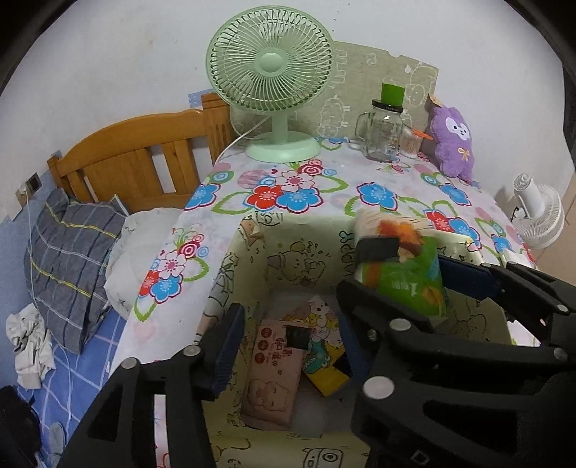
Distance (the yellow cartoon pack located at (324, 345), the pink tissue pack located at (273, 374))	44 mm
camera-to-box located at (251, 252) distance	156 mm
camera depth of the point at (418, 261)	112 mm
lens-to-pink tissue pack located at (273, 374) distance	145 mm
measured depth of the yellow cartoon pack located at (324, 345)	157 mm
nearest pick (the point at (382, 259), the point at (122, 234))	the point at (382, 259)
measured depth of the point at (304, 187)	368 mm
